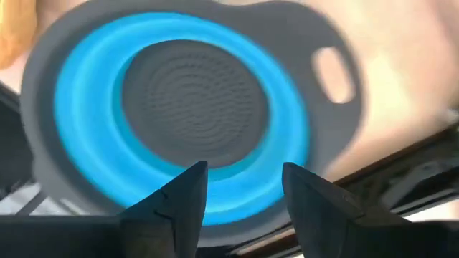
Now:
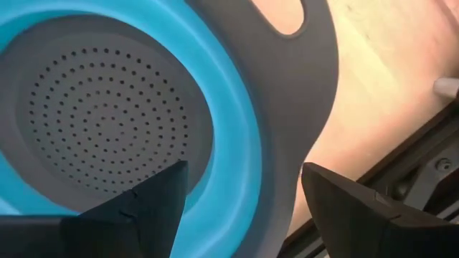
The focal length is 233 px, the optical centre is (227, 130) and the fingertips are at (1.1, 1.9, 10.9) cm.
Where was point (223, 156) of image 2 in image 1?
[276, 141]
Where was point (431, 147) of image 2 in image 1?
[421, 157]
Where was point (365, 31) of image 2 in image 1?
[395, 68]
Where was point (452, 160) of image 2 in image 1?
[433, 169]
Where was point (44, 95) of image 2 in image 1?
[155, 81]
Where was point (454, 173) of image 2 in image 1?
[431, 178]
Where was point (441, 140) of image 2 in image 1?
[429, 155]
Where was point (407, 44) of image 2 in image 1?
[426, 81]
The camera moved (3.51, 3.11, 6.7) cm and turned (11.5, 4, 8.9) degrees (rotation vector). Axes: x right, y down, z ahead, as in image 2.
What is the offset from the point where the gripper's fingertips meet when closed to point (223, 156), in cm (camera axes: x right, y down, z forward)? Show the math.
Same point in image 1: (276, 141)
Lens distortion: small
With the camera's turn undone = (276, 141) rotated by (-11.5, -4, -8.9) degrees = (265, 182)
Disparity in x = 265 - 223 = 42 px
Pixels from centre = 265 - 227 = 38 px
Depth = (focal length * move right - pixels from centre * move ahead) / disparity = (233 * 3.51 - 38 * 6.7) / 42 = (817.83 - 254.6) / 42 = 563.23 / 42 = 13.4 cm
Right of the camera = (x - centre x) * depth / focal length = (223 - 227) * 13.4 / 233 = -0.2 cm
Down from the camera = (y - centre y) * depth / focal length = (156 - 130) * 13.4 / 233 = 1.5 cm
From the fingertips = (right, down, depth) - fingertips = (-0.2, 1.5, 13.4) - (1.1, 1.9, 10.9) = (-1.3, -0.4, 2.5) cm
Would closing now pinch that exact spot? no
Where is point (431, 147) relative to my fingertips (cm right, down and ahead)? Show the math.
Same point in image 1: (421, 157)
Lens distortion: small
With the camera's turn undone = (421, 157) rotated by (-11.5, -4, -8.9) degrees = (406, 174)
Disparity in y = 174 - 147 = 27 px
Pixels from centre = 174 - 130 = 44 px
Depth = (focal length * move down - pixels from centre * move ahead) / disparity = (233 * 3.11 - 44 * 6.7) / 27 = (724.63 - 294.8) / 27 = 429.83 / 27 = 15.9 cm
Right of the camera: about 14.1 cm
Down from the camera: about 1.2 cm
From the fingertips = (right, down, depth) - fingertips = (14.1, 1.2, 15.9) - (1.1, 1.9, 10.9) = (13.0, -0.7, 5.0) cm
Would closing now pinch that exact spot? no
